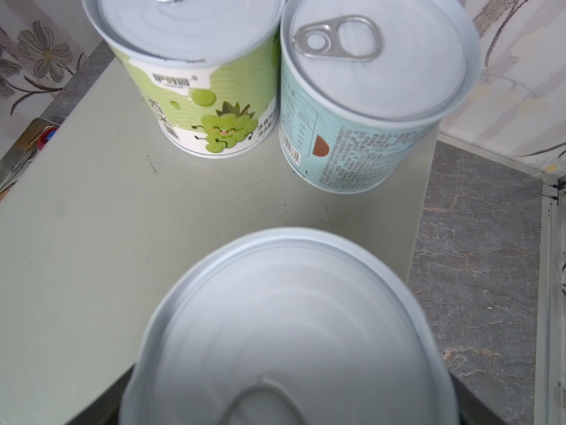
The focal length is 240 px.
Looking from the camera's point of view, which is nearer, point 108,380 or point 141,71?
point 141,71

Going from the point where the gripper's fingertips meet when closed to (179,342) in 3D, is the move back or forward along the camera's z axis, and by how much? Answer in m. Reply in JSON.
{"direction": "back", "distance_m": 0.023}

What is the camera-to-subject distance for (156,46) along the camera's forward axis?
8.5cm

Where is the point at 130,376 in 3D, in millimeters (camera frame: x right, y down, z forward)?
(-43, 44, 71)

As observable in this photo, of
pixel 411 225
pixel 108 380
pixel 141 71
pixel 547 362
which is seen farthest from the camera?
pixel 547 362

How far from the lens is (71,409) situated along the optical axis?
106mm

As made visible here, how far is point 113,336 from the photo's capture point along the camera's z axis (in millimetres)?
113

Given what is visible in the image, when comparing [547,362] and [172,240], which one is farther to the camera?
[547,362]

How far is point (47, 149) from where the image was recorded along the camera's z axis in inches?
5.34

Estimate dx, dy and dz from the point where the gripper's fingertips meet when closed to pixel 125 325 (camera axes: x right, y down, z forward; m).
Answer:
(-0.074, 0.002, 0.018)

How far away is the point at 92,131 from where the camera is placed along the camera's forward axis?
14.0cm

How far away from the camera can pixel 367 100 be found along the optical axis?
82 mm

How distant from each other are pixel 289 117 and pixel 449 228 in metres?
0.530

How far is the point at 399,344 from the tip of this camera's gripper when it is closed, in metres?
0.043

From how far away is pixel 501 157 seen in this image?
1.857 ft

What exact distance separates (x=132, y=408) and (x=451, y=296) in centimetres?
55.0

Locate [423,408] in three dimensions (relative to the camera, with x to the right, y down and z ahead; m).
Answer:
(0.038, 0.049, 0.065)

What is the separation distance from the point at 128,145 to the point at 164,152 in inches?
0.83

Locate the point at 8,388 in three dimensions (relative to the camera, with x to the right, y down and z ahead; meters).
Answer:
(-0.116, 0.070, 0.107)

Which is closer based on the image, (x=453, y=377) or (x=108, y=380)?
(x=453, y=377)

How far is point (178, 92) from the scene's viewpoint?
9.4 centimetres

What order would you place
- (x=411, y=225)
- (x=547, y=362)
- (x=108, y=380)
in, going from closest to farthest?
(x=108, y=380), (x=411, y=225), (x=547, y=362)

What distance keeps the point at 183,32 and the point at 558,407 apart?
0.785m

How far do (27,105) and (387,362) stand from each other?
81.3 cm

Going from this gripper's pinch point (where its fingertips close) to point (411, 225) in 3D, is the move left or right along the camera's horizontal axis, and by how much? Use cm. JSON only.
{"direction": "right", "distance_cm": 7.0}

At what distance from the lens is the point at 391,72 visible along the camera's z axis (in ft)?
0.281

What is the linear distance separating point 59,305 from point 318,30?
16.1 cm
